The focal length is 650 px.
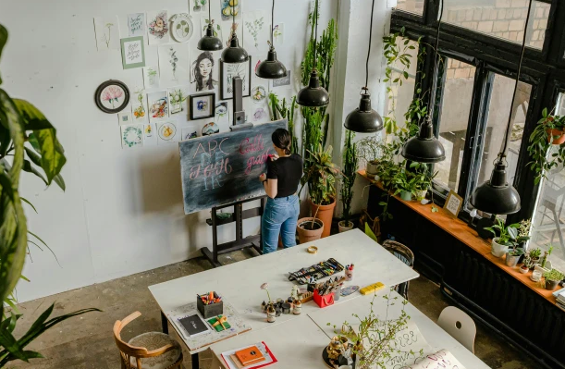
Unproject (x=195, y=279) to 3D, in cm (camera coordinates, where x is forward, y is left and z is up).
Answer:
(538, 73, -80)

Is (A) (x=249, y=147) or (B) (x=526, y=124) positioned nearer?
(B) (x=526, y=124)

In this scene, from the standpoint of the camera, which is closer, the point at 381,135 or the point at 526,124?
the point at 526,124

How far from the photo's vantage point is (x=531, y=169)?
5.64 m

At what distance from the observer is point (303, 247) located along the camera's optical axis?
589 centimetres

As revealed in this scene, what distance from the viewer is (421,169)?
7085 mm

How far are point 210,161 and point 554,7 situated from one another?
343 cm

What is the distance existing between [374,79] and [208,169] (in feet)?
7.21

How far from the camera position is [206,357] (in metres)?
5.77

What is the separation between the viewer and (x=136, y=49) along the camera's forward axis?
6.11 meters

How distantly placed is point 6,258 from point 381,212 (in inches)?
268

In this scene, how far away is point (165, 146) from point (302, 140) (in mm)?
1636

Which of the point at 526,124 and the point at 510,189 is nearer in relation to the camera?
the point at 510,189

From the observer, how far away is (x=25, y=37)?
5600 mm

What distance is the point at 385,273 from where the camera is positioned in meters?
5.57

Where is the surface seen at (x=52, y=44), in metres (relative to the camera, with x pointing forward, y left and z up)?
(5.74, 2.06, 1.25)

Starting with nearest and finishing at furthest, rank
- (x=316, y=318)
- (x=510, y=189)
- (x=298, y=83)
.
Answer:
(x=510, y=189) < (x=316, y=318) < (x=298, y=83)

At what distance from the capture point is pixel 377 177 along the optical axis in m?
7.45

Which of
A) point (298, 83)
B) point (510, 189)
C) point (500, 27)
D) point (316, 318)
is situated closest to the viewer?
point (510, 189)

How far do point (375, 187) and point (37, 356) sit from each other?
589 cm

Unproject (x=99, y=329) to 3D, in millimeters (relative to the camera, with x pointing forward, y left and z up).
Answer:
(6080, 1742, -1381)

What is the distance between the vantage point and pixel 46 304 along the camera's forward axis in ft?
21.0

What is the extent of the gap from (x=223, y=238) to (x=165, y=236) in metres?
0.69
